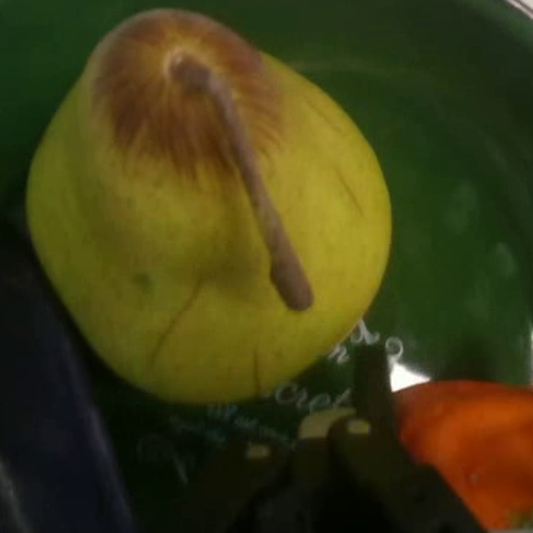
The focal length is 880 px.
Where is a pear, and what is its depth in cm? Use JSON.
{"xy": [209, 218], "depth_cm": 14.9}
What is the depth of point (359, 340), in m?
0.23
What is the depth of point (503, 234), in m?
0.23
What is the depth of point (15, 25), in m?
0.20
